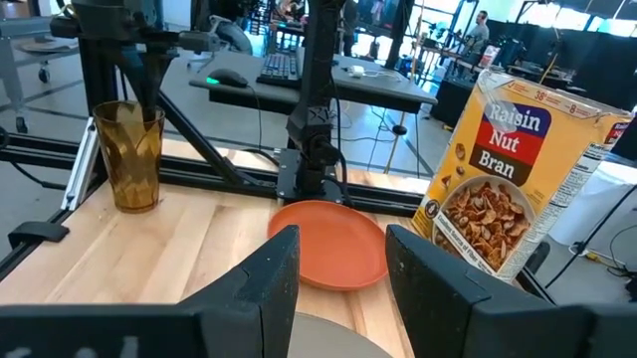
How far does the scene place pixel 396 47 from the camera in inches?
54.27

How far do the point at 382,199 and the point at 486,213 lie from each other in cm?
22.7

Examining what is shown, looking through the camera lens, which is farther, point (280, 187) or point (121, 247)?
point (280, 187)

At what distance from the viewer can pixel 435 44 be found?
4.17 m

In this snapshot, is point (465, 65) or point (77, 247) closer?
point (77, 247)

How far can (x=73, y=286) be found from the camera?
371 mm

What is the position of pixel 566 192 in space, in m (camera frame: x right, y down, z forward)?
(0.298, 0.014, 0.377)

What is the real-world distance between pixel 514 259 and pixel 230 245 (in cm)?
40.1

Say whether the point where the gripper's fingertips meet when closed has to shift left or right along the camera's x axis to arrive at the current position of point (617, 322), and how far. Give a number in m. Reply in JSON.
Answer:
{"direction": "right", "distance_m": 0.022}

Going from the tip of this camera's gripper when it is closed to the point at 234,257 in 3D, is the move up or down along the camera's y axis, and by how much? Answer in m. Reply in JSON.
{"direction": "down", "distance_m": 0.092}

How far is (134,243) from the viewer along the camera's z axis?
448 millimetres

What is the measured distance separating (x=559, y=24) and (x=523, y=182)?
4.84 m

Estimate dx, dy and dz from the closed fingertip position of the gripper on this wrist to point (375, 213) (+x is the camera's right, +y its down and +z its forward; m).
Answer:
(0.109, 0.046, 0.531)

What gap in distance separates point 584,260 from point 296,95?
242.7 centimetres

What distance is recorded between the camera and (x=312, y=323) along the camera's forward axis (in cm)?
39.2

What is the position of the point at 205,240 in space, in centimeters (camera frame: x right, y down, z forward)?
(-16.6, 8.9, 48.2)

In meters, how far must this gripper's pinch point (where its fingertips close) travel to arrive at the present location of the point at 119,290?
0.38

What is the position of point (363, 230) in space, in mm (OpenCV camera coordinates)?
(81, 84, 543)

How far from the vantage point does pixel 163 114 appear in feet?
1.57

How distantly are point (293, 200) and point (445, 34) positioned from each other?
4.49 metres

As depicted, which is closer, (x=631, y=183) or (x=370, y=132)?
(x=631, y=183)

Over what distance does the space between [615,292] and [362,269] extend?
2.38 meters

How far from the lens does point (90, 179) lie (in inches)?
20.40

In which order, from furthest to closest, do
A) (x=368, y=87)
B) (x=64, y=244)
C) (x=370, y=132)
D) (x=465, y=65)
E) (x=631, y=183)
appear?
(x=465, y=65)
(x=370, y=132)
(x=631, y=183)
(x=368, y=87)
(x=64, y=244)

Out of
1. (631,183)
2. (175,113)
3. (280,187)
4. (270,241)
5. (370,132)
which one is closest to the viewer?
(270,241)

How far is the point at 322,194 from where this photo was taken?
62.1cm

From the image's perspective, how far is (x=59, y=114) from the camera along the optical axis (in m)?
2.65
